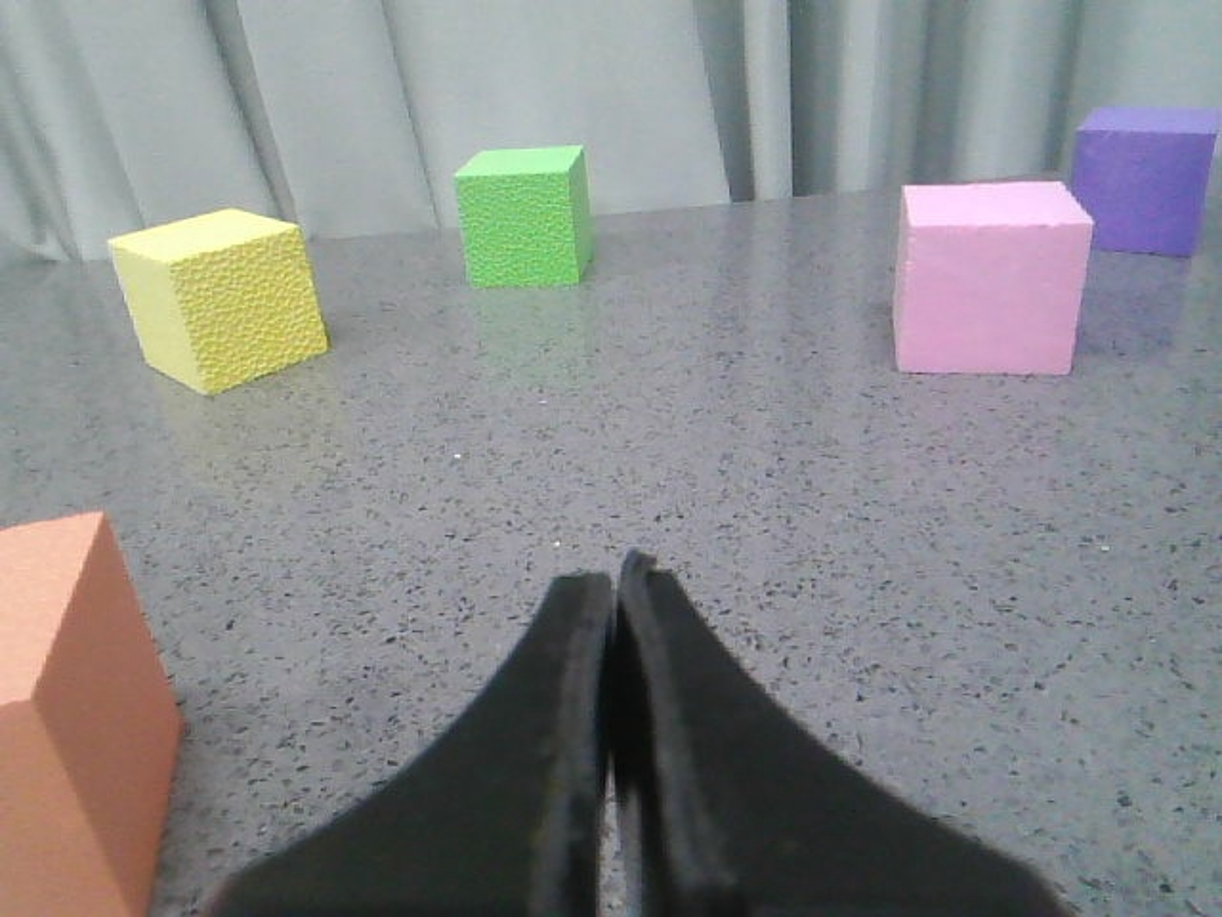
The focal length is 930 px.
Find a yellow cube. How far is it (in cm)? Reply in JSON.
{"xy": [218, 298], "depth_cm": 39.5}
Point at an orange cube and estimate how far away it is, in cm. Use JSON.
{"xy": [69, 707], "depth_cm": 16.6}
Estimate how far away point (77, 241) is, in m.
0.615
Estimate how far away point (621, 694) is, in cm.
10.5
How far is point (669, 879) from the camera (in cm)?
6.8
